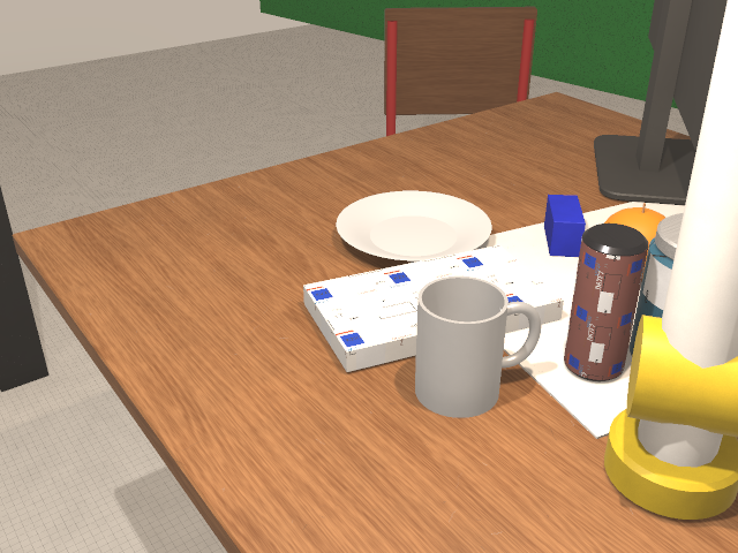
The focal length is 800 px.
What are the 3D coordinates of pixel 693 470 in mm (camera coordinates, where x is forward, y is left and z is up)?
(568, -230, -138)

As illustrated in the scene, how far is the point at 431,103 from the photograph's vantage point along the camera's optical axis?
2.328 meters

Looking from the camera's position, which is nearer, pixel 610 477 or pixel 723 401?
pixel 723 401

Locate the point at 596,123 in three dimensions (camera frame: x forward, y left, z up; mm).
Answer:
(1285, -365, 245)

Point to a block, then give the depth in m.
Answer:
(564,225), 0.883 m

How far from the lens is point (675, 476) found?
563 millimetres

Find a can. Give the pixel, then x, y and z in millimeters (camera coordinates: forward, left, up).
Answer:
[604,301], at (662, -195, -20)

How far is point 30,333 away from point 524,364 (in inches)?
66.87

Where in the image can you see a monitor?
[668,81]

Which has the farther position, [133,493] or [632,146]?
[133,493]

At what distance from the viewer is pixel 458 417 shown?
26.38 inches

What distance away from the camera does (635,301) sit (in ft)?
2.205

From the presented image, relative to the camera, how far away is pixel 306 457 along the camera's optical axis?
2.066ft

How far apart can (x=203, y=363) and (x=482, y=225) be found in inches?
14.71

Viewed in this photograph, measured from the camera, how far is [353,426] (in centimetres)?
66.1

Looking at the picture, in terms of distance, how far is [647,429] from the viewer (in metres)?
0.581

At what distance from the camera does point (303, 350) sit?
0.753 metres

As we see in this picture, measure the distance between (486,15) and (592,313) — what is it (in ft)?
5.620

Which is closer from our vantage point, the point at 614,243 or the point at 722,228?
the point at 722,228

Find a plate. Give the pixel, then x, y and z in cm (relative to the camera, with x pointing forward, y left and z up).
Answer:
(413, 225), at (96.3, -5.3, 6.2)

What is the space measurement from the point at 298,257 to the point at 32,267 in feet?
0.989
